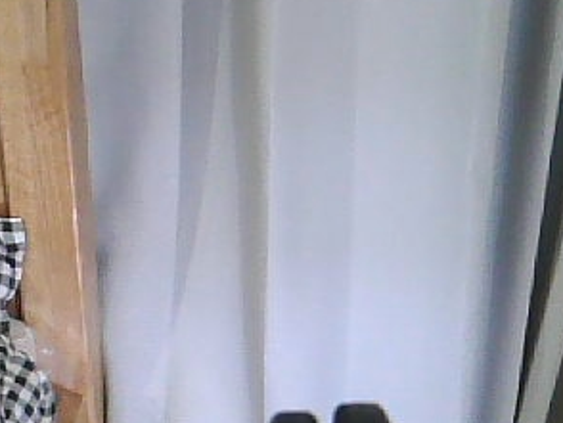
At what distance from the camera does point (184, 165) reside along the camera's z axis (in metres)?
0.97

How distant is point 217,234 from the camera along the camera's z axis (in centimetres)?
97.3

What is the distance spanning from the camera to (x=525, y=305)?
1.13 metres

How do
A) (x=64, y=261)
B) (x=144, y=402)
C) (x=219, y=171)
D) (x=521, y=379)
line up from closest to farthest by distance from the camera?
(x=64, y=261)
(x=219, y=171)
(x=144, y=402)
(x=521, y=379)

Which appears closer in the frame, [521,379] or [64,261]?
[64,261]

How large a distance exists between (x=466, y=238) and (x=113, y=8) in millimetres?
415

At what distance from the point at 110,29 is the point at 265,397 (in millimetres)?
400

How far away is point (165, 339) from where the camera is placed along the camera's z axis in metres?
1.01

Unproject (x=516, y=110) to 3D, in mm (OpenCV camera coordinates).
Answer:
(253, -109, 1017)

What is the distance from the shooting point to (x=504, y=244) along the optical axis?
108.6 centimetres

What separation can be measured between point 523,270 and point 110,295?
475 mm

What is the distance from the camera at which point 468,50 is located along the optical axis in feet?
2.95

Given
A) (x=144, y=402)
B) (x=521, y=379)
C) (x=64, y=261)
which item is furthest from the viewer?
(x=521, y=379)

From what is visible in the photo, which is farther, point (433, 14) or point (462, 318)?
point (462, 318)

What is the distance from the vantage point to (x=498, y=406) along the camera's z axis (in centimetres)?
119.7

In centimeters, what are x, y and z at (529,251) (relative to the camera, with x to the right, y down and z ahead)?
(28.8, 4.7, 108.9)

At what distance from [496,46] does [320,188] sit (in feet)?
0.71

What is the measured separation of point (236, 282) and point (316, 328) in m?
0.10

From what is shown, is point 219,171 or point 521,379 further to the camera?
point 521,379

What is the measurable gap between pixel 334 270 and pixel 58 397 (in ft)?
0.99

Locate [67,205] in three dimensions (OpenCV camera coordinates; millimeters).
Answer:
(-191, -5, 861)

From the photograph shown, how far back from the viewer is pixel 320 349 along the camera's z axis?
996 millimetres

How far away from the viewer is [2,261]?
86.6 cm
